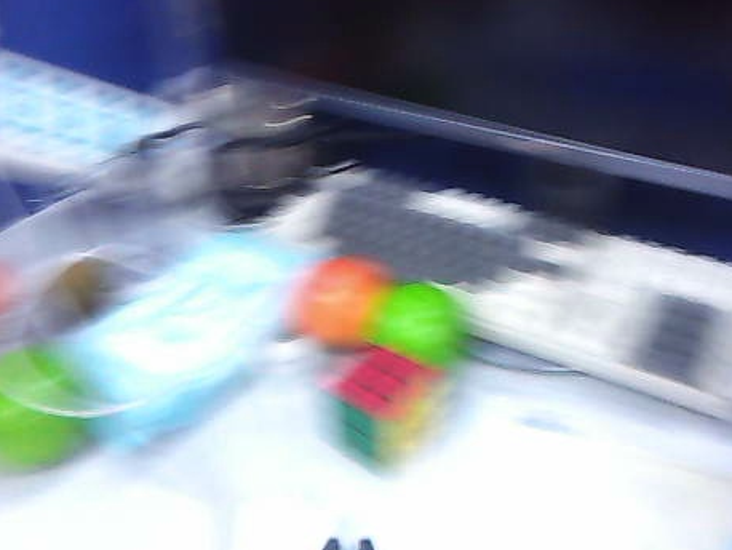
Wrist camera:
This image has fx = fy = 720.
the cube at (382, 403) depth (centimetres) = 48
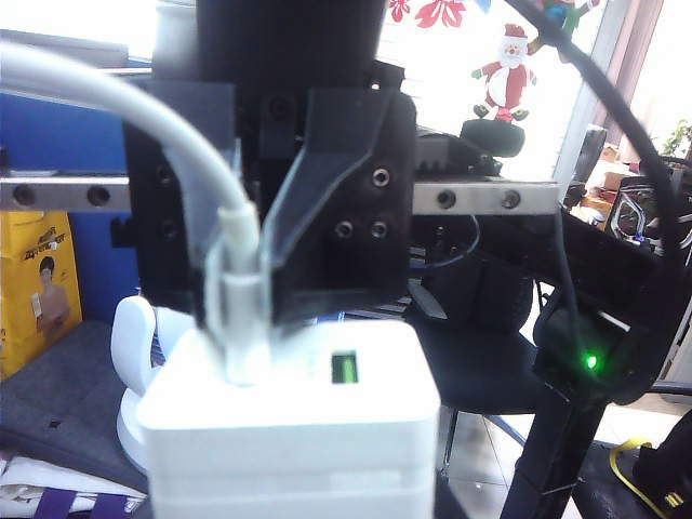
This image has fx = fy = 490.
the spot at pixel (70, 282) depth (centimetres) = 81
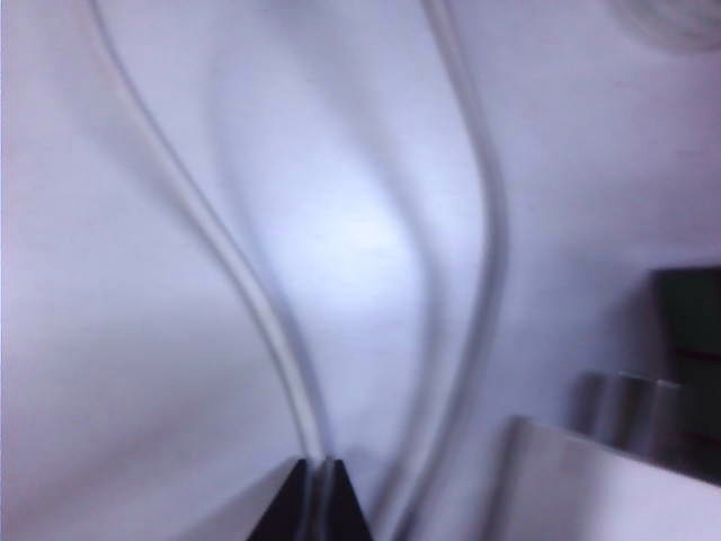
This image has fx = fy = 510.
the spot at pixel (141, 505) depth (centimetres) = 10
